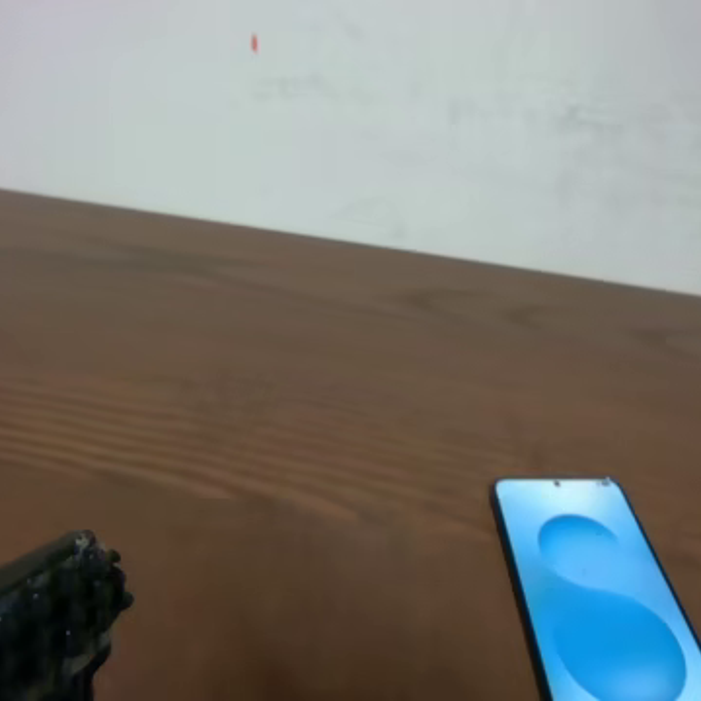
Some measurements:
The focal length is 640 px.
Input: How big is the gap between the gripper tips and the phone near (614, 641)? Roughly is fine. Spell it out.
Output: Twenty-two centimetres
